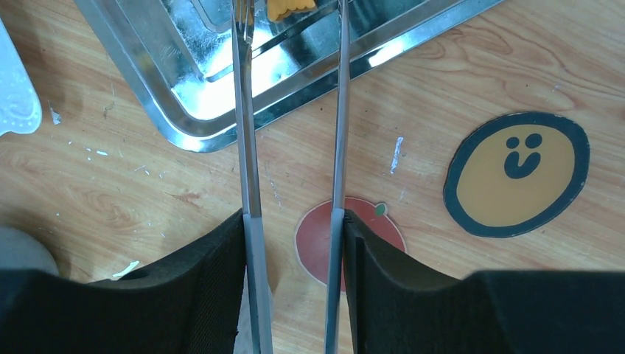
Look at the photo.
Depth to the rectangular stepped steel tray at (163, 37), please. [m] 0.206 meters.
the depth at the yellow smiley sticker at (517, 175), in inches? 8.1 inches.
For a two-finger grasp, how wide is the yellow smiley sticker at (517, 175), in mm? 85 millimeters.
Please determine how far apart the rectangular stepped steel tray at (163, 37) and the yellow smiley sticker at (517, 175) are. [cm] 24.9 centimeters.
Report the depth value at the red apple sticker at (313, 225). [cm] 23.9 centimeters.
